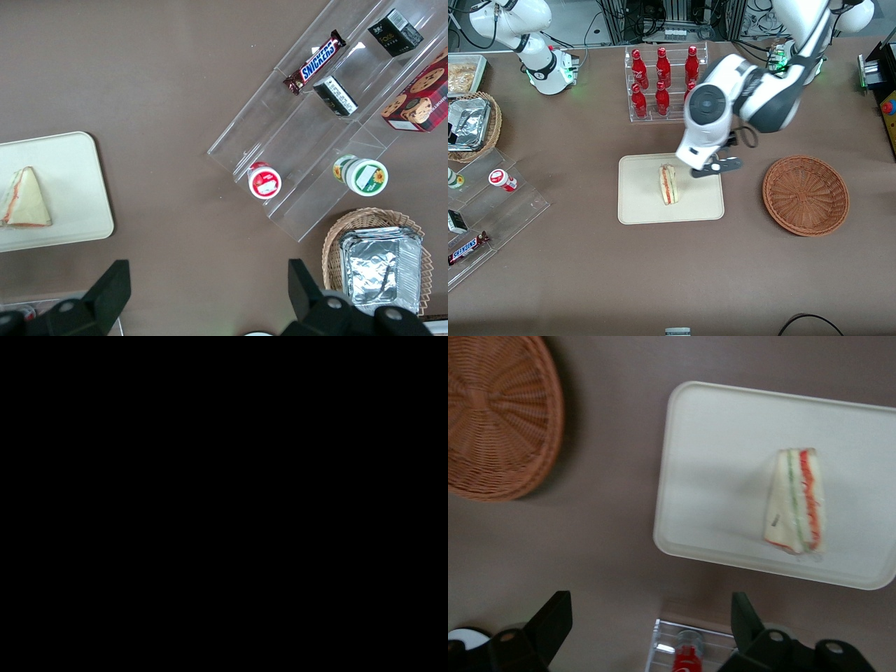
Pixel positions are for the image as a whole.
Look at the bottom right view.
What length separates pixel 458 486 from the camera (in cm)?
41.6

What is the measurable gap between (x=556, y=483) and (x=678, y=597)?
0.950 feet

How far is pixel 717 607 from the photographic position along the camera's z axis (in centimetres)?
49.0

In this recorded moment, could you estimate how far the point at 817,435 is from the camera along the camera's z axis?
367 mm

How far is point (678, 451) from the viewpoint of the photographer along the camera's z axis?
0.400 m

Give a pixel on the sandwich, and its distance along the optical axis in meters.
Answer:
(794, 509), 0.396 meters

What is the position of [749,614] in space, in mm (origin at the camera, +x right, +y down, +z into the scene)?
(33, 47, 120)

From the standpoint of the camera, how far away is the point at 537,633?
0.112m

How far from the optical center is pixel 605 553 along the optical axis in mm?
481

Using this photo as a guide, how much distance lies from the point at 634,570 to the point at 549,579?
17.2cm

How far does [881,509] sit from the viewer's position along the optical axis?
15.30 inches

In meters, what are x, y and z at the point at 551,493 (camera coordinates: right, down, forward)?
(-0.204, -0.024, 0.453)

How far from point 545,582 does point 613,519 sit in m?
0.205

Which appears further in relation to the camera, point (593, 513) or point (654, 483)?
point (593, 513)

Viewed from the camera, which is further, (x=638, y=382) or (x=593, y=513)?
(x=593, y=513)

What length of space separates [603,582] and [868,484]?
458 mm

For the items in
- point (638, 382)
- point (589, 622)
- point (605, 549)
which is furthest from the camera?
point (589, 622)

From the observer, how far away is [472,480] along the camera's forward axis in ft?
1.394
